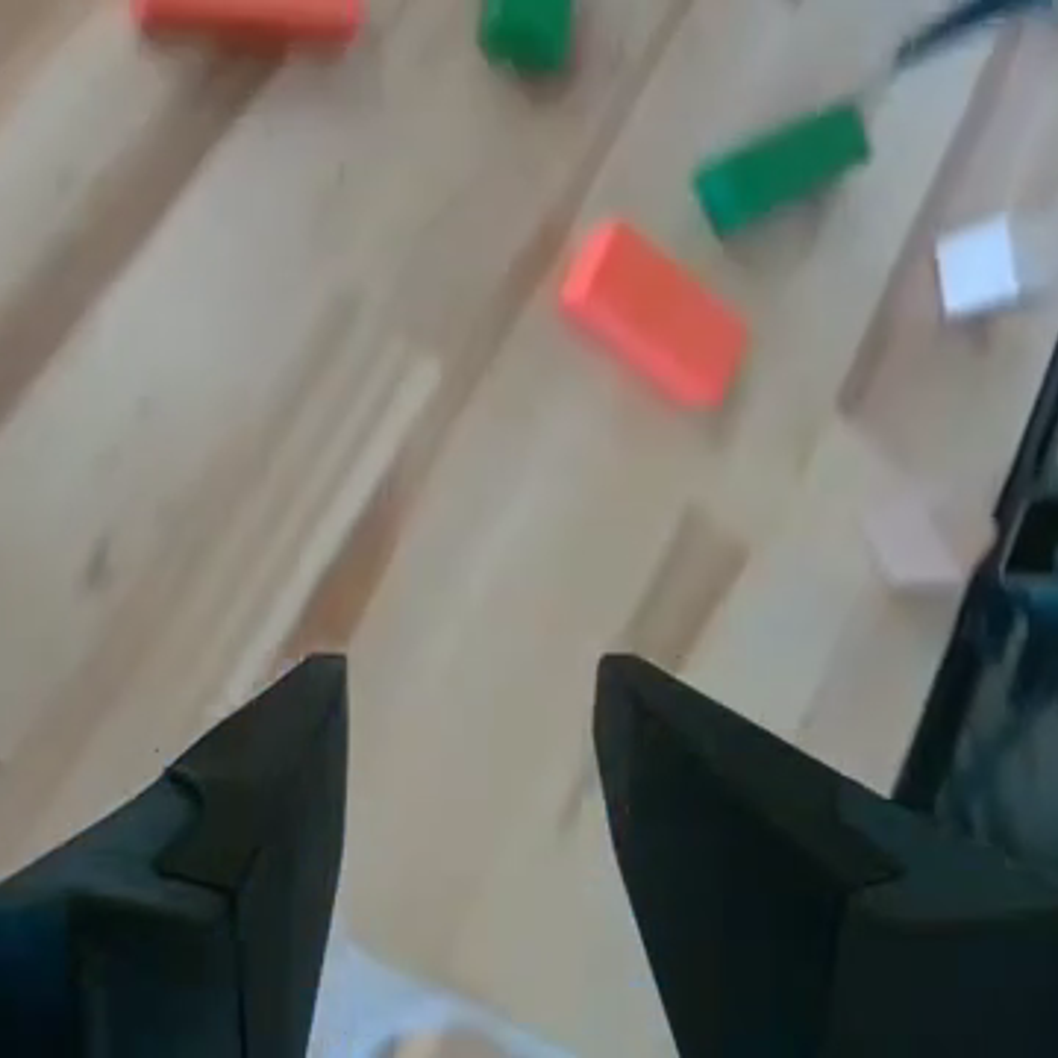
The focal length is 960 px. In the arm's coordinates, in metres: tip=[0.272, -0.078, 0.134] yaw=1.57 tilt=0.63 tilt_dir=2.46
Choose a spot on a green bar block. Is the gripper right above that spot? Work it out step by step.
Green bar block: at (750, 180)
Going straight down, the gripper lands at: (196, 679)
Offset right in the image ≈ 0.183 m
Offset up in the image ≈ 0.167 m
Image right, in the arm's axes = (cos(yaw), sin(yaw)) = (cos(1.57), sin(1.57)) = (0.001, 1.000)
Image up, in the arm's axes = (-sin(yaw), cos(yaw)) = (-1.000, 0.001)
Move = offset right × image right + offset up × image up = 0.183 × (0.001, 1.000) + 0.167 × (-1.000, 0.001) = (-0.167, 0.183) m
Goal = tip + move = (0.272, -0.078) + (-0.167, 0.183) = (0.105, 0.105) m
Length of the move = √((-0.167)² + 0.183²) = 0.248 m
Lined up (within 0.02 m)? 0.248 ≥ 0.02, so no
